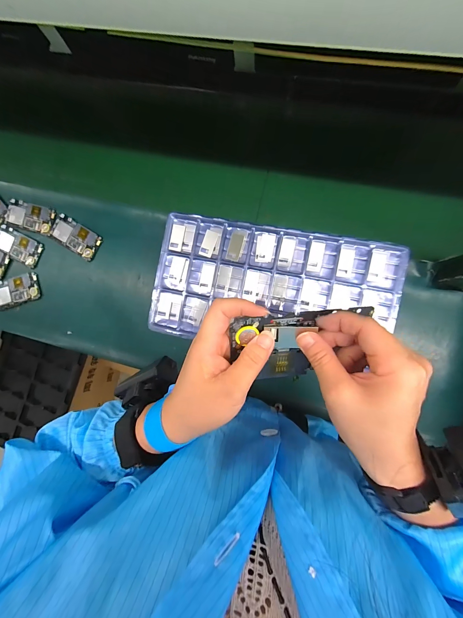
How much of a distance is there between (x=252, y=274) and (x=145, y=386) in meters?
0.250

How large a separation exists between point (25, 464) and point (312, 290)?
397 millimetres

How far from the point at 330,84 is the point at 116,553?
0.742 m

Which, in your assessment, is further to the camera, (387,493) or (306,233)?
(306,233)

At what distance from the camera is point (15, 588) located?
0.139 m

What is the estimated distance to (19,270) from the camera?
0.616 meters

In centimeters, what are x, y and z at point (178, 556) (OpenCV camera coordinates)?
(-3.3, 15.2, 16.6)

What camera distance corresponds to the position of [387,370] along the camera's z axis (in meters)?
0.172

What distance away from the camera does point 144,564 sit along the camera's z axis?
16.1cm

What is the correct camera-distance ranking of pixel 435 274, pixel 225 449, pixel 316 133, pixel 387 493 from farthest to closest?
pixel 316 133 > pixel 435 274 > pixel 225 449 > pixel 387 493

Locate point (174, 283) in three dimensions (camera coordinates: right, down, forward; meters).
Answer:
(-0.097, -0.044, 0.456)

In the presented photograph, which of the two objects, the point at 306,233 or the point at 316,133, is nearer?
the point at 306,233

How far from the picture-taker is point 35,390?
0.933 m

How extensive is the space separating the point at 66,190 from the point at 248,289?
495mm

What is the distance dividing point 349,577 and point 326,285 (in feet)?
1.109

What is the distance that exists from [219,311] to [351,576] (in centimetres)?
18.7

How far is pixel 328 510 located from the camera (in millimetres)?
204

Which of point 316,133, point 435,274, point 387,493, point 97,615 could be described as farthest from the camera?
point 316,133

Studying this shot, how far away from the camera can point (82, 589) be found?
0.145 m

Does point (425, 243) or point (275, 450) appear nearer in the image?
point (275, 450)

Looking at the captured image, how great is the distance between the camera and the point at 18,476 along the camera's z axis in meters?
0.216

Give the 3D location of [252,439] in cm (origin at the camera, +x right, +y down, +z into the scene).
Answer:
(2.2, 13.5, 27.8)

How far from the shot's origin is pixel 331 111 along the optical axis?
0.550 meters
